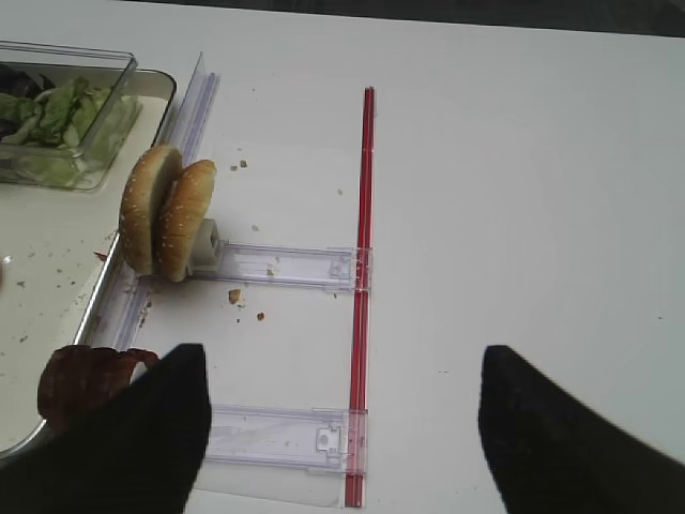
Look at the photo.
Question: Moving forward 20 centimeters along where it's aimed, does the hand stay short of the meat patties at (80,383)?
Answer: no

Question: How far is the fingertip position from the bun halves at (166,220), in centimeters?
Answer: The straight-line distance between the gripper tips and the bun halves at (166,220) is 25.2 centimeters.

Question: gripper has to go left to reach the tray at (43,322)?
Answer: yes

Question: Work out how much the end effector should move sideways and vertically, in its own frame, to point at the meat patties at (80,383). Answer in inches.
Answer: Aligning the claw with the meat patties at (80,383) in gripper coordinates takes 5.5 inches left and 4.0 inches down.

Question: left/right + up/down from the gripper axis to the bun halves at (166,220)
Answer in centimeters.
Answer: The in-plane displacement from the gripper axis to the bun halves at (166,220) amounts to 11.4 centimeters left and 3.8 centimeters down.

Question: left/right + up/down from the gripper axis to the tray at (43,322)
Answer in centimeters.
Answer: To center the tray at (43,322) on the tool axis, the gripper moves 21.1 centimeters left and 11.6 centimeters down.

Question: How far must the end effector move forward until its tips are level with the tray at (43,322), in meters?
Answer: The forward offset of the tray at (43,322) from the gripper's fingertips along the tool axis is 0.225 meters.

